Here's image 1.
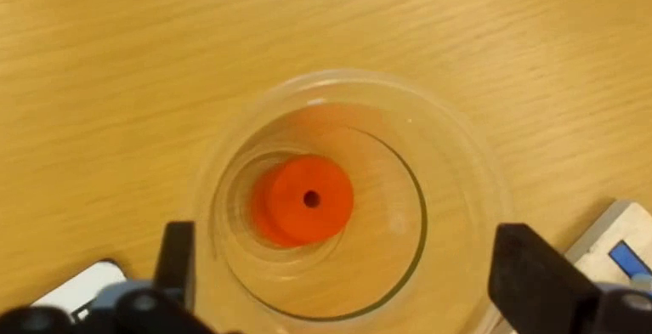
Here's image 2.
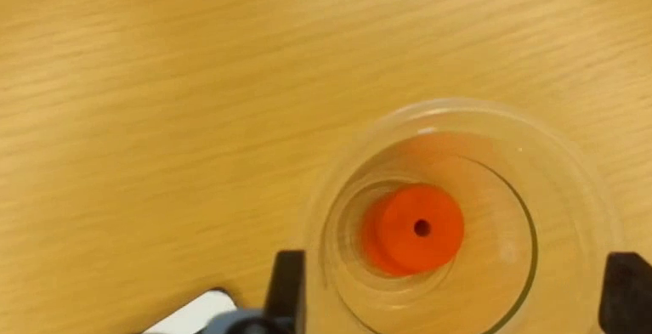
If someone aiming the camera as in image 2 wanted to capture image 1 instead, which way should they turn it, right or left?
right

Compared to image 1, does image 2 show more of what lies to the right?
no

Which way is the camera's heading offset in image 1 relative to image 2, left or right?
right

